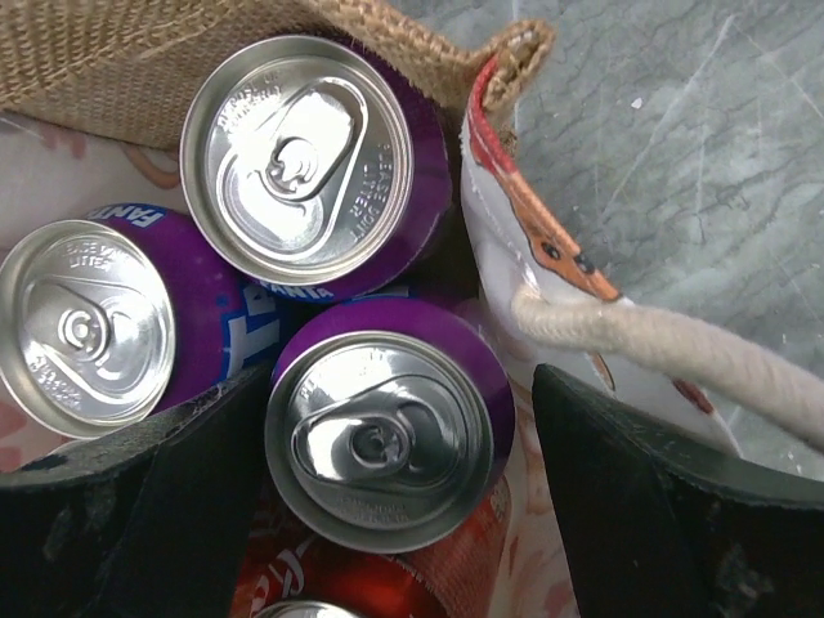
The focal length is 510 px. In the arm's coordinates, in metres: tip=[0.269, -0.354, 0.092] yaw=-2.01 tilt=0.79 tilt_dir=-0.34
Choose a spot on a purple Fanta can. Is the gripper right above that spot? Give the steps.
Purple Fanta can: at (316, 166)
Where the gripper would land: (414, 375)
Offset right in the image: about -0.016 m
Offset up in the image: about 0.053 m
Image right, in the arm's axes = (cos(yaw), sin(yaw)) = (cos(-2.01), sin(-2.01)) = (-0.425, -0.905)
Image up, in the arm's axes = (-sin(yaw), cos(yaw)) = (0.905, -0.425)
Move = offset right * image right + offset up * image up = -0.016 * (-0.425, -0.905) + 0.053 * (0.905, -0.425) = (0.055, -0.008) m
New position = tip + move = (0.269, -0.354) + (0.055, -0.008) = (0.324, -0.362) m
Length of the move = sqrt(0.055^2 + (-0.008)^2) = 0.056 m
Lined up (within 0.02 m)? 0.056 >= 0.02, so no
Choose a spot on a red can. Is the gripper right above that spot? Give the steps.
Red can: at (444, 580)
Where the gripper would land: (414, 375)
Offset right in the image: about 0.011 m
Offset up in the image: about -0.050 m
Image right, in the arm's axes = (cos(yaw), sin(yaw)) = (cos(-2.01), sin(-2.01)) = (-0.425, -0.905)
Image up, in the arm's axes = (-sin(yaw), cos(yaw)) = (0.905, -0.425)
Move = offset right * image right + offset up * image up = 0.011 * (-0.425, -0.905) + (-0.050) * (0.905, -0.425) = (-0.050, 0.011) m
New position = tip + move = (0.269, -0.354) + (-0.050, 0.011) = (0.219, -0.343) m
Length of the move = sqrt((-0.050)^2 + 0.011^2) = 0.051 m
Lined up (within 0.02 m)? 0.051 >= 0.02, so no
